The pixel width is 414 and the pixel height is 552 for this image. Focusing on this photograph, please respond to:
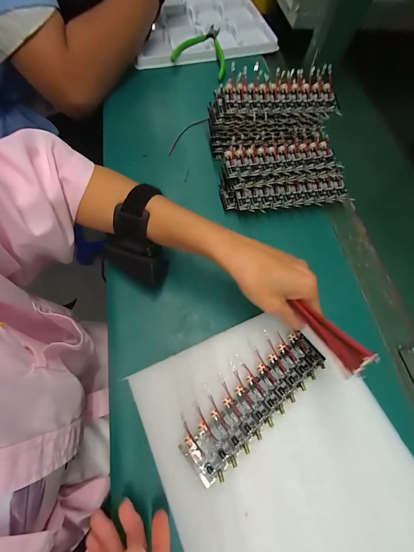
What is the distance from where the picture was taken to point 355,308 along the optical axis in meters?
0.306

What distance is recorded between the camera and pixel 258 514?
0.216 meters

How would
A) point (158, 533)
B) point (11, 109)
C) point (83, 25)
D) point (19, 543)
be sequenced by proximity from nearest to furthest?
point (19, 543) → point (158, 533) → point (83, 25) → point (11, 109)

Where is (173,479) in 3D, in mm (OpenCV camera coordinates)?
(-29, 178, 220)

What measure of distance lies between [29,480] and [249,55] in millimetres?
706

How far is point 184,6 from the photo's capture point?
549 millimetres

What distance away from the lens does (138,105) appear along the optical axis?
50.1 cm

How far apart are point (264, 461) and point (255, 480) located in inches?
0.64

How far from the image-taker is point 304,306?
22.5cm

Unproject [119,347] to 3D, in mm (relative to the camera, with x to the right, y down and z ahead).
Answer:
(-95, 77, 272)

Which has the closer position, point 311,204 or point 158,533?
point 158,533

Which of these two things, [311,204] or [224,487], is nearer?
[224,487]

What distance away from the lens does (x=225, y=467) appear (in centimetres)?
22.5

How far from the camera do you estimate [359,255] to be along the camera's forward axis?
0.339m

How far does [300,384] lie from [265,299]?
4.04 inches

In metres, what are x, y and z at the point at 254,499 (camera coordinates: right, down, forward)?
(0.042, 0.194, 0.220)

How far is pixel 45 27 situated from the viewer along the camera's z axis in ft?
1.109

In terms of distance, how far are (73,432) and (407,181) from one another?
2.328 feet

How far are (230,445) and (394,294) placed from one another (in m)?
0.274

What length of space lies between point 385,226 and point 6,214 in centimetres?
70.1

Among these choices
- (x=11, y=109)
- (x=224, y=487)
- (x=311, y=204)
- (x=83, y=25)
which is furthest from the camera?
(x=11, y=109)

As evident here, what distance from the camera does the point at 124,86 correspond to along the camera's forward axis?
0.467 meters

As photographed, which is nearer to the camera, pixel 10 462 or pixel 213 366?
pixel 10 462
